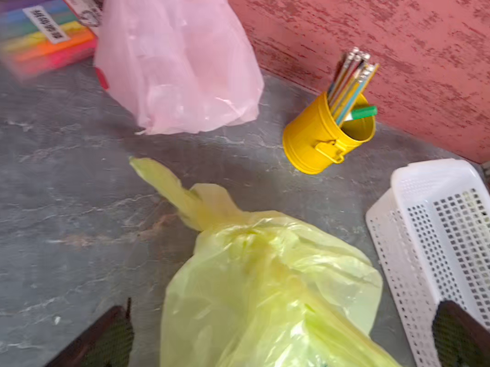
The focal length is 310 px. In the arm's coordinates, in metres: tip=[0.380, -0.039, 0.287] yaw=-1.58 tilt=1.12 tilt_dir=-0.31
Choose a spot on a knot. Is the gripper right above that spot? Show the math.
Knot: at (251, 228)
Going straight down, the gripper lands at: (131, 342)
Offset right in the picture ≈ 0.049 m
Offset up in the picture ≈ 0.070 m
Picture right, in the arm's axes = (cos(yaw), sin(yaw)) = (cos(-1.58), sin(-1.58)) = (-0.009, -1.000)
Picture up, in the arm's axes = (-sin(yaw), cos(yaw)) = (1.000, -0.009)
Move = offset right × picture right + offset up × picture up = 0.049 × (-0.009, -1.000) + 0.070 × (1.000, -0.009) = (0.070, -0.050) m
Target = tip + move = (0.380, -0.039) + (0.070, -0.050) = (0.450, -0.089) m
Length of the move = √(0.070² + (-0.050)²) = 0.086 m
Lined up (within 0.02 m)? 0.086 ≥ 0.02, so no
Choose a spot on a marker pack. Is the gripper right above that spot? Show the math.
Marker pack: at (36, 32)
Going straight down, the gripper lands at: (131, 342)
Offset right in the picture ≈ -0.172 m
Offset up in the picture ≈ 0.281 m
Picture right, in the arm's axes = (cos(yaw), sin(yaw)) = (cos(-1.58), sin(-1.58)) = (-0.009, -1.000)
Picture up, in the arm's axes = (-sin(yaw), cos(yaw)) = (1.000, -0.009)
Move = offset right × picture right + offset up × picture up = -0.172 × (-0.009, -1.000) + 0.281 × (1.000, -0.009) = (0.283, 0.169) m
Target = tip + move = (0.380, -0.039) + (0.283, 0.169) = (0.663, 0.130) m
Length of the move = √(0.283² + 0.169²) = 0.330 m
Lined up (within 0.02 m)? 0.330 ≥ 0.02, so no
